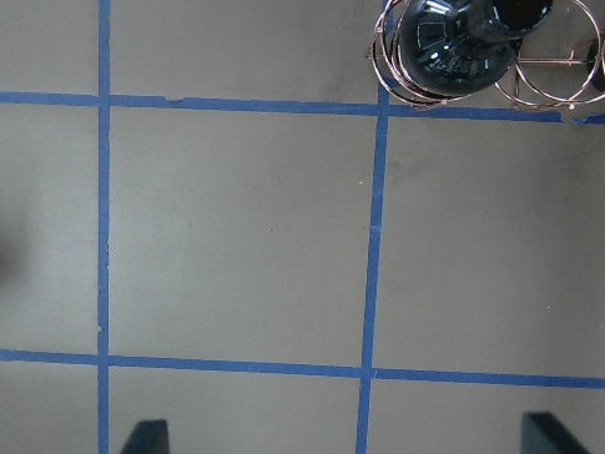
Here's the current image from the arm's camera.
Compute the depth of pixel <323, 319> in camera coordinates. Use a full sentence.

From the viewpoint of this photo, pixel <323, 319> is 531 millimeters away.

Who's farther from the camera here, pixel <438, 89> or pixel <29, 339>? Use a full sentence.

Comparing pixel <438, 89> with pixel <29, 339>, the object at greater depth is pixel <29, 339>.

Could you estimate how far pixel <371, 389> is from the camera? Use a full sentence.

The distance from the camera to pixel <371, 389> is 540 millimeters.

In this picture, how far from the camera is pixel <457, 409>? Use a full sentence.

The depth of pixel <457, 409> is 541 millimeters.

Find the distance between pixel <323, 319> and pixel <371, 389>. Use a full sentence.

Pixel <371, 389> lies at a distance from pixel <323, 319> of about 80 millimeters.

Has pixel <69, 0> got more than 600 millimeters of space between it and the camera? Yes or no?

No.

